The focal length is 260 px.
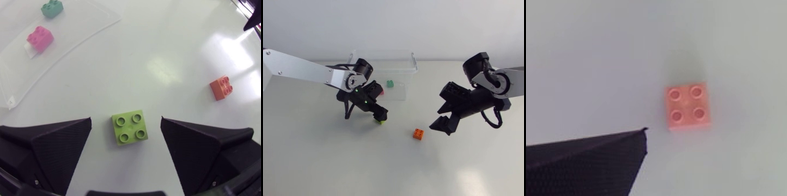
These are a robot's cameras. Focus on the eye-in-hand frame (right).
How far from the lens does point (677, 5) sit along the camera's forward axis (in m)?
0.240

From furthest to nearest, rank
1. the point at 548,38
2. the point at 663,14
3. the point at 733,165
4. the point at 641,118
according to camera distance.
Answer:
the point at 548,38 → the point at 663,14 → the point at 641,118 → the point at 733,165

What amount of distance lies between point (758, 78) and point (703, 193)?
10.2 cm

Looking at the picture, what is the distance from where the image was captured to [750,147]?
7.47 inches

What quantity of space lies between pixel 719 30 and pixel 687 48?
3.2 centimetres

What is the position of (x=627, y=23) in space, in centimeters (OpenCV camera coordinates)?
(-3.0, -7.0, 24.7)

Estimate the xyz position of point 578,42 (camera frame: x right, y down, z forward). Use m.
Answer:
(-0.080, -0.053, 0.254)

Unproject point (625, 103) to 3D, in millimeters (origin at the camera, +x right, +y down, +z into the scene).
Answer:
(-27, 5, 224)

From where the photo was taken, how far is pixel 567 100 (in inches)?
9.41

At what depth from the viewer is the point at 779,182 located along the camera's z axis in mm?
177

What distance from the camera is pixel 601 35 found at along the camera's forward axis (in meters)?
0.250

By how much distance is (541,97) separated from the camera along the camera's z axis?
24.8 cm

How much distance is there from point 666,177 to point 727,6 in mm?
161

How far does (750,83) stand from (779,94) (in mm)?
26

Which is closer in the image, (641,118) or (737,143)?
(737,143)

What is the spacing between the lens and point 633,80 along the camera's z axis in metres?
0.228

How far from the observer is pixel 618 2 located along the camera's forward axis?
0.258m

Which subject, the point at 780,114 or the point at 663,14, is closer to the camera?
the point at 780,114

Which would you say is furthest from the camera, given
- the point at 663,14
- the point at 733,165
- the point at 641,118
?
the point at 663,14

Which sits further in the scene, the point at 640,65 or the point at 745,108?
the point at 640,65

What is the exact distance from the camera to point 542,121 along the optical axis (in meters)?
0.240

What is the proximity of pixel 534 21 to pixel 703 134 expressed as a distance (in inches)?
9.06

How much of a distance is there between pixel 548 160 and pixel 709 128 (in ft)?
0.521
